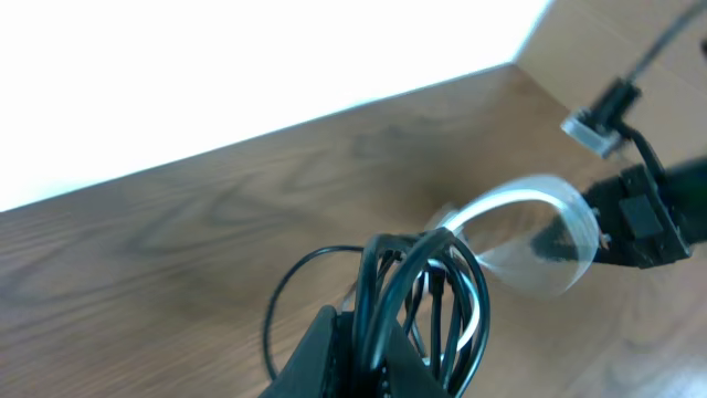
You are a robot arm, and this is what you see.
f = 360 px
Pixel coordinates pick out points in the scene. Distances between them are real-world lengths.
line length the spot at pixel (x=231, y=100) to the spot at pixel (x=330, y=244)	227 mm
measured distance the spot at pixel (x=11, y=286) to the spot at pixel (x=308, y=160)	359 mm
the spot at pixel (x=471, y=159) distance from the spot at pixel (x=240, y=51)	418 mm
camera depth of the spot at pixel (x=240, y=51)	418 mm
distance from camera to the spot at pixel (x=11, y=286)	350 mm
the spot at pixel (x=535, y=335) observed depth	465 mm
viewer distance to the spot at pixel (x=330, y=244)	468 mm
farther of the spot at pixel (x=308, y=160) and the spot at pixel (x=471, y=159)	the spot at pixel (x=471, y=159)
